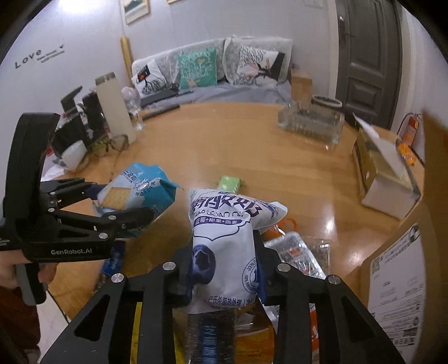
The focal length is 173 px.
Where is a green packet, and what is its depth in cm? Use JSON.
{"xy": [231, 183], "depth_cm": 23.3}
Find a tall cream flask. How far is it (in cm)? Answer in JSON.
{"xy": [115, 106], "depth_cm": 33.4}
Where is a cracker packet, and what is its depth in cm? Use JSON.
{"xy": [134, 190], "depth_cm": 14.8}
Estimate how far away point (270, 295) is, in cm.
6.4
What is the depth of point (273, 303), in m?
0.07
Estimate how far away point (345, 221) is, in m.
0.18
